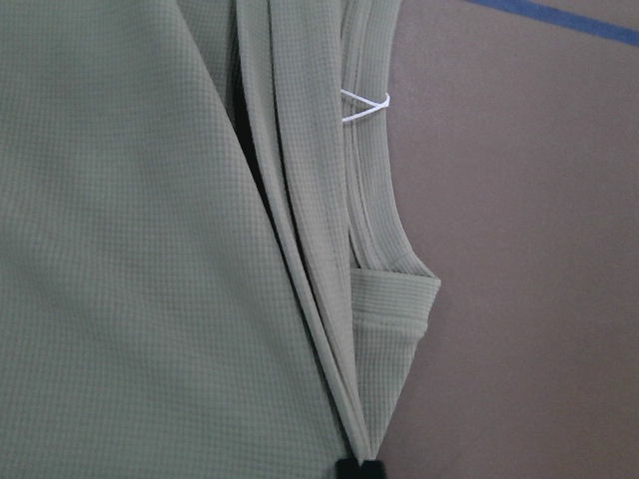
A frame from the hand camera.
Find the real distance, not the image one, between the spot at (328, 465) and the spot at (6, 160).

approx. 0.171 m

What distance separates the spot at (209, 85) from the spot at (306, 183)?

approx. 0.054 m

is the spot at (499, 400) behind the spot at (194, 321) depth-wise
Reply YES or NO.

YES

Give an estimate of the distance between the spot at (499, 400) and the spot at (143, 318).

approx. 0.152 m

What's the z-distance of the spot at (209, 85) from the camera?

approx. 0.182 m

